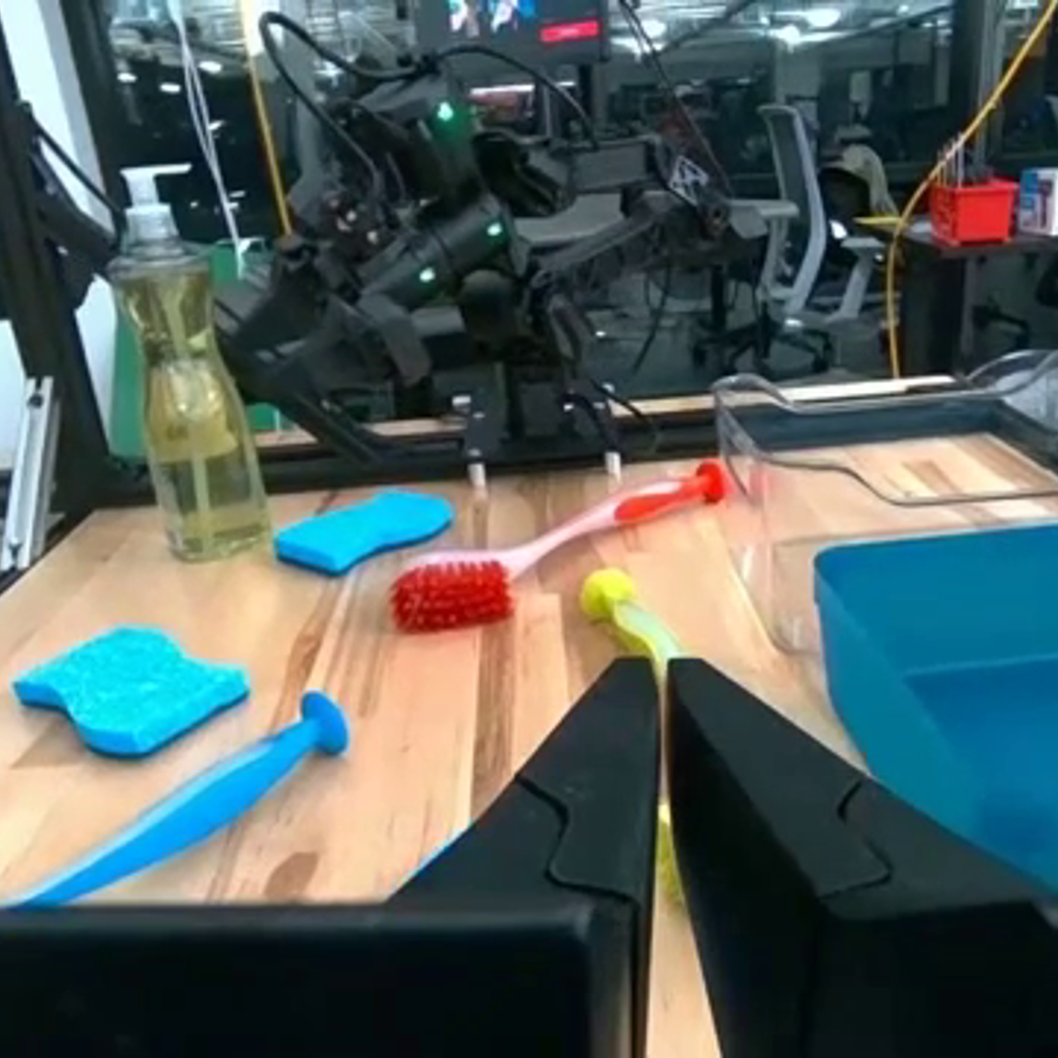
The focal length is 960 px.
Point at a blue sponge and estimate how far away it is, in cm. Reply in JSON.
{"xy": [330, 542], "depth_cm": 62.0}
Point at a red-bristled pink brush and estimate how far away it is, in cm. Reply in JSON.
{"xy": [454, 583], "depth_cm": 52.6}
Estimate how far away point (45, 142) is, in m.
0.680
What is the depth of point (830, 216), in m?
3.143
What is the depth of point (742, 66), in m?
3.500
